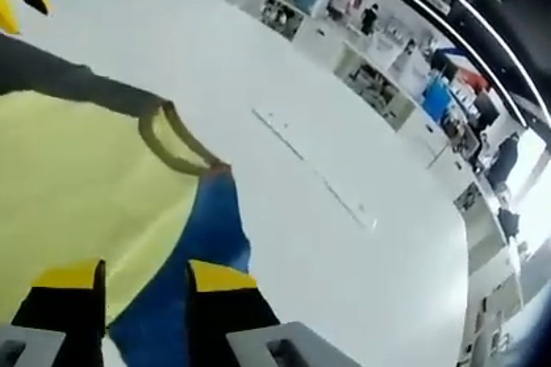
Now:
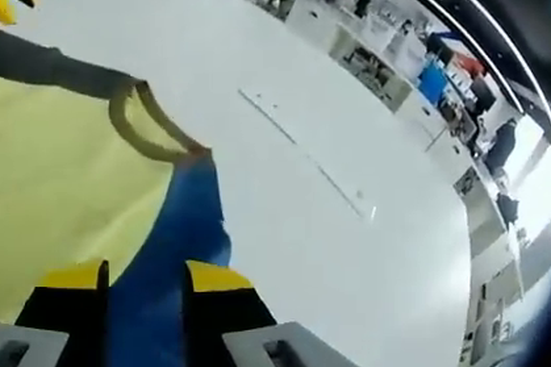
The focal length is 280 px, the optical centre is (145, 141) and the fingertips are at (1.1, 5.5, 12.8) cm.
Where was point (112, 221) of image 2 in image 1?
[145, 230]
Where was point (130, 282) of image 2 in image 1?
[157, 287]
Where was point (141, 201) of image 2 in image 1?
[170, 212]
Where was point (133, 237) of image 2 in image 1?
[162, 245]
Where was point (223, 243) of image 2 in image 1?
[243, 255]
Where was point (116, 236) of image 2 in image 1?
[148, 244]
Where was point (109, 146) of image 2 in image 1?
[141, 160]
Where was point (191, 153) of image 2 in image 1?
[212, 168]
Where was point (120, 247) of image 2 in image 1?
[150, 255]
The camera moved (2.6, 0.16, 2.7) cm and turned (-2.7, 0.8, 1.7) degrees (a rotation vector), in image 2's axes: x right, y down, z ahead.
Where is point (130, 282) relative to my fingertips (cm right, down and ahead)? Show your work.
Match in image 1: (157, 287)
Lens distortion: too large to triangulate
Depth by eye ~ 19.0 cm
Right of the camera ~ -1.1 cm
Down from the camera ~ 10.6 cm
Offset = (right, down, depth) - fingertips = (-1.1, 10.6, 19.0) - (1.1, 5.5, 12.8) = (-2.2, 5.1, 6.2) cm
Between the fingers? no
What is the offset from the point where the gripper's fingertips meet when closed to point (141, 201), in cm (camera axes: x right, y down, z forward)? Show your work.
Match in image 1: (170, 212)
Lens distortion: small
With the camera's turn undone = (170, 212) rotated by (2.7, -0.8, -1.7) degrees = (168, 197)
Parallax in x = 168 - 141 = 27 px
Pixels from centre = 168 - 145 = 23 px
Depth = (focal length * move right - pixels from centre * move ahead) / parallax = (280 * 2.6 - 23 * 2.7) / 27 = (728 - 62.1) / 27 = 665.9 / 27 = 24.7 cm
Right of the camera ~ -0.3 cm
Down from the camera ~ 5.5 cm
Offset = (right, down, depth) - fingertips = (-0.3, 5.5, 24.7) - (1.1, 5.5, 12.8) = (-1.4, 0.0, 11.9) cm
Between the fingers? no
